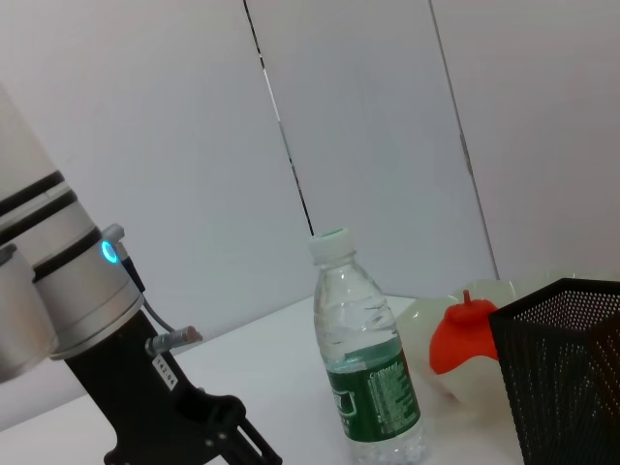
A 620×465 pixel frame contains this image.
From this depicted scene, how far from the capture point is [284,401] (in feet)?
1.993

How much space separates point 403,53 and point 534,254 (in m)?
0.277

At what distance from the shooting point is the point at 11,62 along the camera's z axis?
2.652ft

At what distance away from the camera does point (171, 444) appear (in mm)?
346

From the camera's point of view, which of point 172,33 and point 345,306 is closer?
point 345,306

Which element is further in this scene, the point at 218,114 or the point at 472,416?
the point at 218,114

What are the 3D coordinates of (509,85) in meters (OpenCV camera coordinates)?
(0.190, -0.146, 0.584)

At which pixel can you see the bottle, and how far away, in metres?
[368,372], 0.411 metres

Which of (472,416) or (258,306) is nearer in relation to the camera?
(472,416)

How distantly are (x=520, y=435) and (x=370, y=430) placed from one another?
101 mm

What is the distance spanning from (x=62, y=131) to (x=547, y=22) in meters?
0.647

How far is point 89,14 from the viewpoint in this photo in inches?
33.63

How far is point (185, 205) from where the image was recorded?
0.919 metres

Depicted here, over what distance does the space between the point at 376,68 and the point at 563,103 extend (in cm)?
27.0

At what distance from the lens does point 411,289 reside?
83.3 cm

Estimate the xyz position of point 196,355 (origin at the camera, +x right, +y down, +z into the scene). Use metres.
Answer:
(-0.176, 0.178, 0.864)

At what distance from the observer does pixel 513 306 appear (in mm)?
374

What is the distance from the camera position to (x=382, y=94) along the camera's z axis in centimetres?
75.2
